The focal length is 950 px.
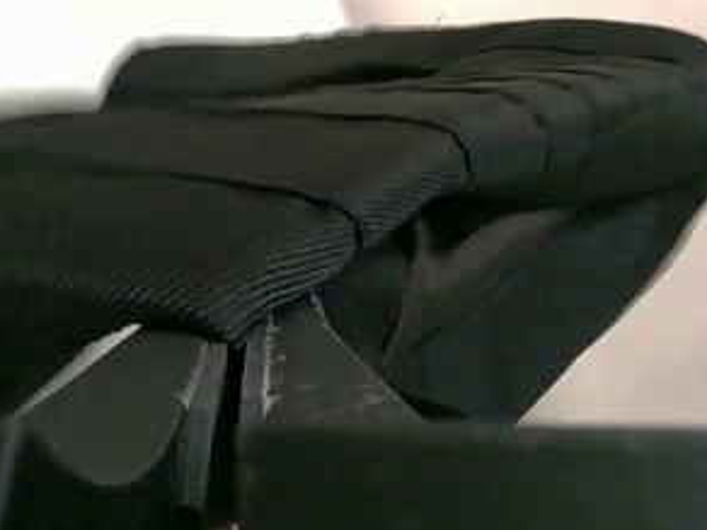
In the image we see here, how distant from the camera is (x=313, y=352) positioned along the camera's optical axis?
0.101 meters

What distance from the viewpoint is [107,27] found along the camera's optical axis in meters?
0.665

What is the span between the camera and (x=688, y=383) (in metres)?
0.889

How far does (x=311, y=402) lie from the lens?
0.087 m

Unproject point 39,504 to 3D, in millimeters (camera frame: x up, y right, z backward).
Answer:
(-10, -14, -42)

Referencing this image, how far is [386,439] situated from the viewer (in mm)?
36

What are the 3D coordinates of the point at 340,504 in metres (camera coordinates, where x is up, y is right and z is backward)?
(-0.008, -0.001, -0.034)

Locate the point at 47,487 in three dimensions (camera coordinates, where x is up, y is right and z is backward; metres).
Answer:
(-0.010, -0.013, -0.042)

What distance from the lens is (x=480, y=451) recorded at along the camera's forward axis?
1.38 inches

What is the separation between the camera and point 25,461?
40 millimetres

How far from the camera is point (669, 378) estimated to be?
2.940 feet

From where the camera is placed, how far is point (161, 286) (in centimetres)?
11.8
